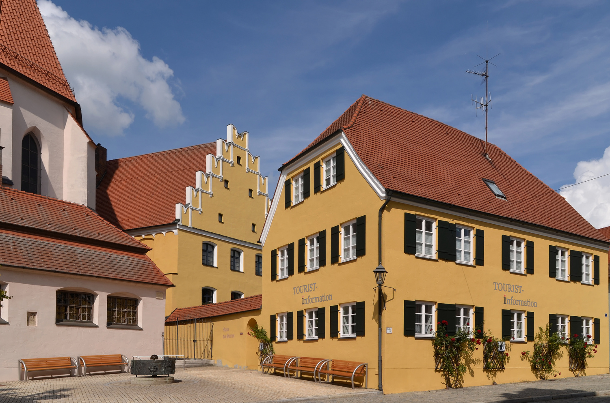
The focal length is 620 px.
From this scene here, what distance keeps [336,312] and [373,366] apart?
276cm

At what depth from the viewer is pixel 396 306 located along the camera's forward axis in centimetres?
1866

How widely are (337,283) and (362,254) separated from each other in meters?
1.89

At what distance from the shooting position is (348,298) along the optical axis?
66.4ft

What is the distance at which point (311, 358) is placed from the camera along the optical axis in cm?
2128

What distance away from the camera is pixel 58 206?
82.1ft

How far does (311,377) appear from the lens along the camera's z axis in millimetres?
21357

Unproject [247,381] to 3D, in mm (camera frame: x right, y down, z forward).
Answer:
(-1864, 5842, 20069)

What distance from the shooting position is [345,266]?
2059 centimetres

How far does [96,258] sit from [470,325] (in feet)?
45.3

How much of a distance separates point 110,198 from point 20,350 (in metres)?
21.3

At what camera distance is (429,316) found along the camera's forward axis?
1969 cm

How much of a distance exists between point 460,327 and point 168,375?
30.9 ft

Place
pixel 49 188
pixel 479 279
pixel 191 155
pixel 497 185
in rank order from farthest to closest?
pixel 191 155 > pixel 49 188 > pixel 497 185 > pixel 479 279

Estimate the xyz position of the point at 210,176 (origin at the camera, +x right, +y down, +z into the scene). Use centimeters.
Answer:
(-565, -147, 3686)

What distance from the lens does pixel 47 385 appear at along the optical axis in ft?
59.5

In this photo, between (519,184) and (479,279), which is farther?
(519,184)

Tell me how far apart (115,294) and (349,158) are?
1043 centimetres

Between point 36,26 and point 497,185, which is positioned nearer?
point 497,185

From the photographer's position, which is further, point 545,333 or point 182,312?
point 182,312

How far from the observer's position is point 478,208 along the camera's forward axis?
70.8 ft

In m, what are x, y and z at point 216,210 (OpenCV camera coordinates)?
(-5.30, 0.52, 36.92)

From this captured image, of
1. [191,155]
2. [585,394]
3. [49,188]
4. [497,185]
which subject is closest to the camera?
[585,394]
